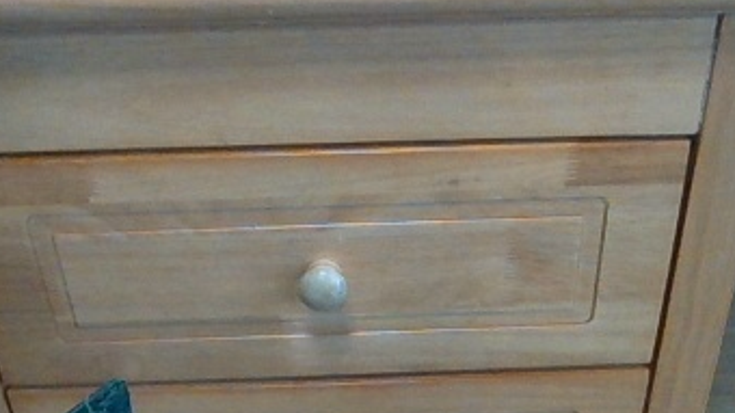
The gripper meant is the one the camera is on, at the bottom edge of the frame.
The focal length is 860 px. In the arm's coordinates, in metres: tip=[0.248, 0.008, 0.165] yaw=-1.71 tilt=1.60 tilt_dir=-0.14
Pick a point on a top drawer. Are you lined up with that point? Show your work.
Top drawer: at (292, 260)
Spot straight below the gripper: below the picture
Error right in the picture ≈ -0.071 m
Error up in the picture ≈ 0.306 m
Picture right, in the arm's axes = (cos(yaw), sin(yaw)) = (cos(-1.71), sin(-1.71)) = (-0.139, -0.990)
Picture up, in the arm's axes = (-sin(yaw), cos(yaw)) = (0.990, -0.139)
Move = error right · picture right + error up · picture up = -0.071 · (-0.139, -0.990) + 0.306 · (0.990, -0.139) = (0.313, 0.028) m
Target = tip + move = (0.248, 0.008) + (0.313, 0.028) = (0.561, 0.036) m
Length of the move = √(0.313² + 0.028²) = 0.314 m
Lined up (within 0.02 m)? 0.314 ≥ 0.02, so no
